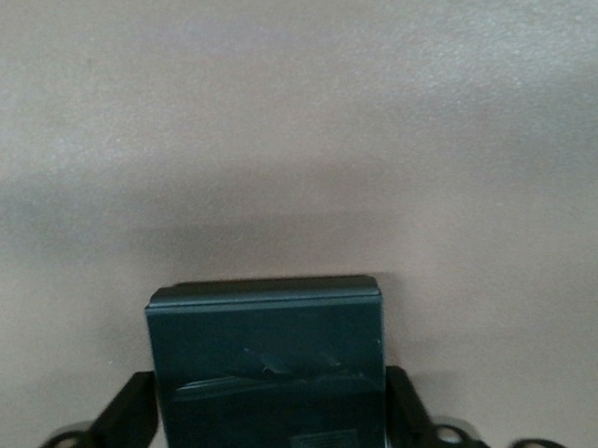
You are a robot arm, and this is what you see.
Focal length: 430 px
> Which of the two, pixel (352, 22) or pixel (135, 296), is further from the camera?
pixel (135, 296)
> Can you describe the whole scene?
A plain greyish-beige surface fills most of the view, with soft shadows and a brighter patch toward the upper right. At the bottom there is a dark, blue-green boxy object with shiny marks on its face, and black gripper parts sit on both sides of it. Nothing else stands out on the surface.
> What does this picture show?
It shows a dark, box-shaped object with black gripper parts on either side, in front of a plain greyish-beige surface.
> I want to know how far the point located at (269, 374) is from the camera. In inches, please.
5.0
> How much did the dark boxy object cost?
I can't tell its price from the photo.
